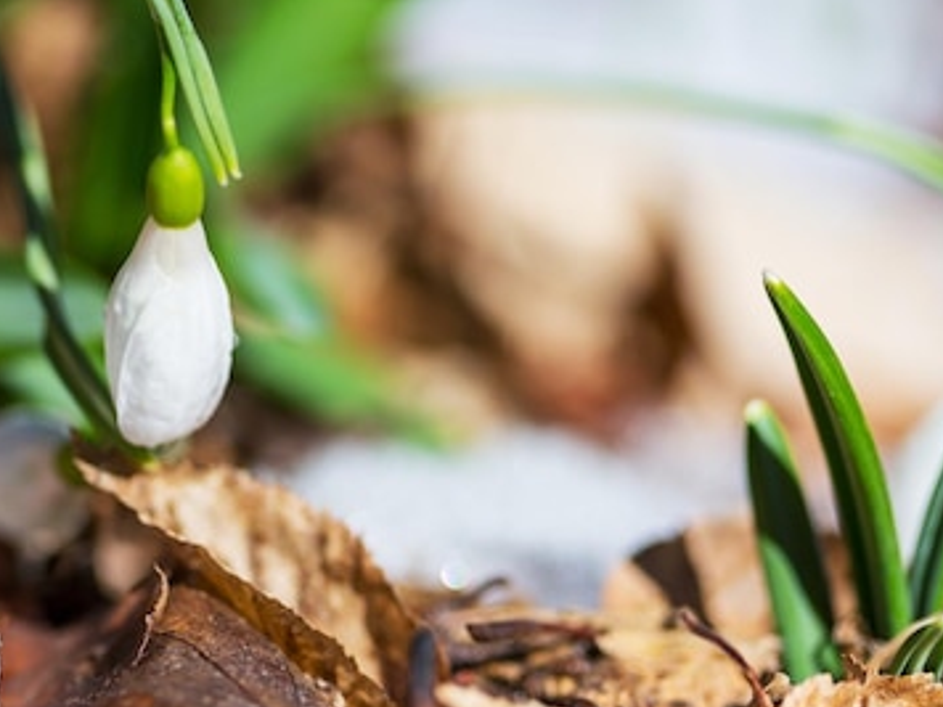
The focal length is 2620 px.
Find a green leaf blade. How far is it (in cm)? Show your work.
Position in the image: (848, 467)
Endpoints: (774, 276), (899, 631)
Size in pixels = sqrt((899 - 774)^2 + (631 - 276)^2) = 376 px
Real size: about 4.1 cm
Depth = focal length * real size / size in pixels = 2620 * 4.1 / 376 = 28.6 cm
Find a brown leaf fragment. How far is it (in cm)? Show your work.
Position in the image: (284, 578)
Endpoints: (80, 464), (406, 676)
Size in pixels = sqrt((406 - 80)^2 + (676 - 464)^2) = 389 px
Real size: about 4.3 cm
Depth = focal length * real size / size in pixels = 2620 * 4.3 / 389 = 29.0 cm
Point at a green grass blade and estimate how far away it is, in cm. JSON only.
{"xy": [838, 133], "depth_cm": 33.8}
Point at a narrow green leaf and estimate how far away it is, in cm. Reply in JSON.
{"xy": [35, 231], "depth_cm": 30.2}
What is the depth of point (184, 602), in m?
0.284
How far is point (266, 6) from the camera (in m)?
0.432
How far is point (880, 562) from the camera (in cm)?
28.6
